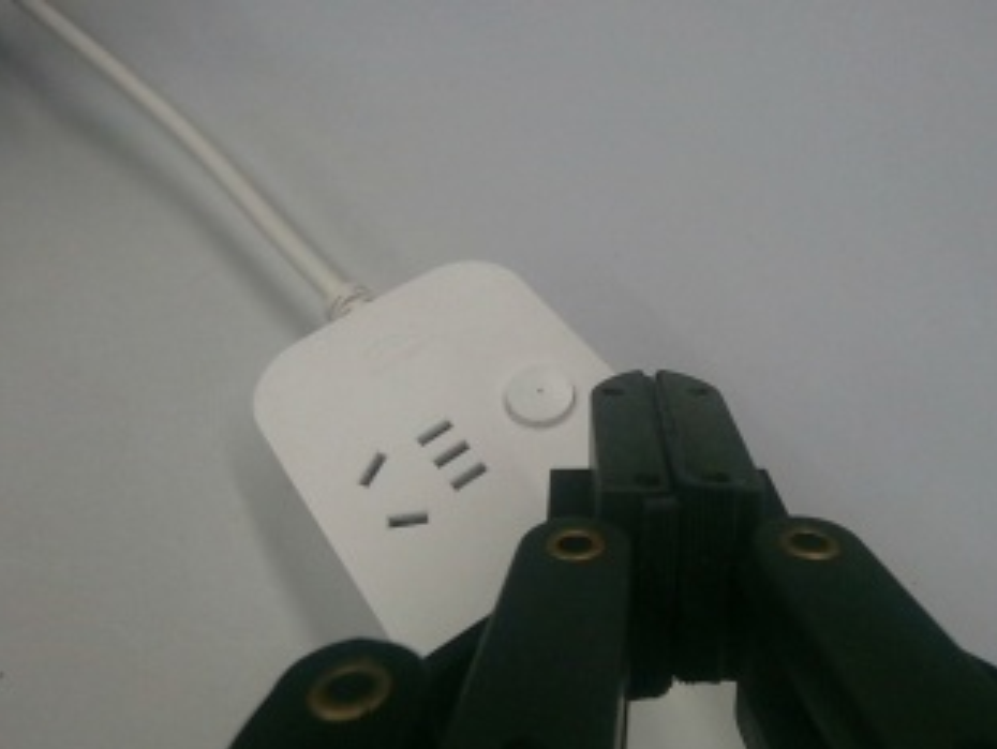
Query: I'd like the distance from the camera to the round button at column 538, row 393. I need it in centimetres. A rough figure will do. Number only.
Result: 15
